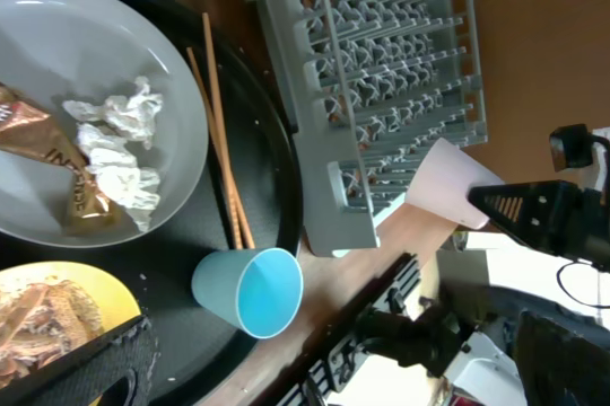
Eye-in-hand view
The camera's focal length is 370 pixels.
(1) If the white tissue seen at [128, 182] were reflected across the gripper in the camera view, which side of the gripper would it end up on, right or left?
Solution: Right
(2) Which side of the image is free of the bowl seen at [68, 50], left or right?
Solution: Right
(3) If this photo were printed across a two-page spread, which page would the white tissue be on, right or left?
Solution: Left
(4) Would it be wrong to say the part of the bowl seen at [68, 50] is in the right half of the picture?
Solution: Yes
